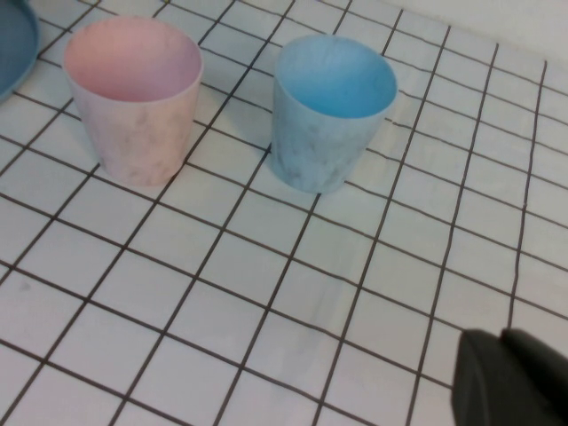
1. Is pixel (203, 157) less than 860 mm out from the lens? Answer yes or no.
Yes.
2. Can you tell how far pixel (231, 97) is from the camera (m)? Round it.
Around 0.43 m.
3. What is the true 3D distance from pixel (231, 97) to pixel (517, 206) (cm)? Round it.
approx 24 cm
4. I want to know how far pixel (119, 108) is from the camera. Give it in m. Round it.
It's roughly 0.30 m from the lens.
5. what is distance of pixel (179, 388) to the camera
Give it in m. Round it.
It's about 0.30 m away.
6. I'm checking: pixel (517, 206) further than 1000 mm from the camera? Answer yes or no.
No.
